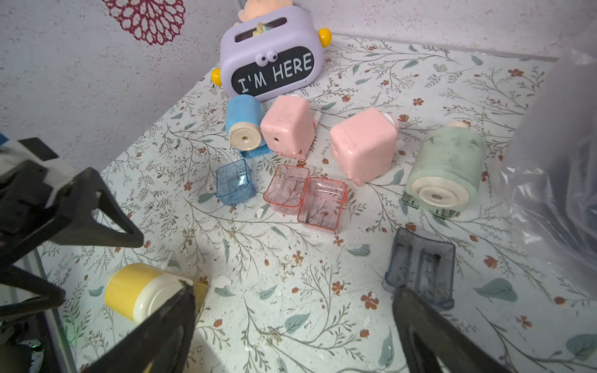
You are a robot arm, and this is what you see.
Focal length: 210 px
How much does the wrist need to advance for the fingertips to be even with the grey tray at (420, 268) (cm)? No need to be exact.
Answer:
10
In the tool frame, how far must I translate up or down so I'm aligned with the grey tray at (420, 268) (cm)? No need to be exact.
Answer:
down 9
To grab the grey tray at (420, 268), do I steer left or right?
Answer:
right
